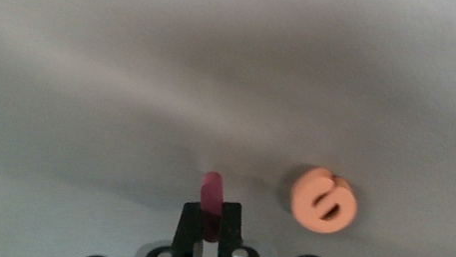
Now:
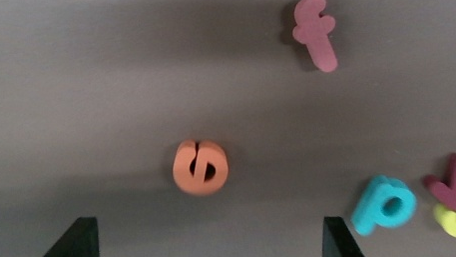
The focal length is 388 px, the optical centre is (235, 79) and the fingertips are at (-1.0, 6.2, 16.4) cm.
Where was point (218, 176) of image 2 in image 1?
[338, 221]
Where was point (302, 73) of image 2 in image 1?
out of view
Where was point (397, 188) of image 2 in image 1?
out of view
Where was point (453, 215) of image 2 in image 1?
out of view
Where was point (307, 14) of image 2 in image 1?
out of view
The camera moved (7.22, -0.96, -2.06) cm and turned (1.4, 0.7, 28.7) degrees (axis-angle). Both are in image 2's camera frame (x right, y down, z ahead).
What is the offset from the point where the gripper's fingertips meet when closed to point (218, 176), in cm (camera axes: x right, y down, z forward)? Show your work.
Match in image 1: (338, 221)
Lens distortion: small
Without the rotation = (338, 221) rotated by (-1.4, -0.7, -28.7) degrees = (392, 165)
Shift in x = 392 - 218 = 174 px
Pixels from centre = 392 - 235 = 157 px
Depth = (focal length * move right - pixels from centre * move ahead) / shift = (388 * 7.22 - 157 * (-2.06)) / 174 = (2801.36 - (-323.42)) / 174 = 3124.78 / 174 = 18.0 cm
Right of the camera = (x - centre x) * depth / focal length = (218 - 235) * 18.0 / 388 = -0.8 cm
Down from the camera = (y - centre y) * depth / focal length = (176 - 79) * 18.0 / 388 = 4.5 cm
From the fingertips = (right, down, depth) - fingertips = (-0.8, 4.5, 18.0) - (-1.0, 6.2, 16.4) = (0.2, -1.7, 1.6) cm
Would the fingertips close on that exact spot? no
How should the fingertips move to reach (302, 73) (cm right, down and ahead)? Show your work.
Match in image 1: out of view, so can't triangulate
Depth ≈ 17.5 cm
Right of the camera = (x - centre x) * depth / focal length = (302 - 235) * 17.5 / 388 = 3.0 cm
Down from the camera = (y - centre y) * depth / focal length = (73 - 79) * 17.5 / 388 = -0.3 cm
From the fingertips = (right, down, depth) - fingertips = (3.0, -0.3, 17.5) - (-1.0, 6.2, 16.4) = (4.0, -6.5, 1.1) cm
Would the fingertips close on that exact spot? no
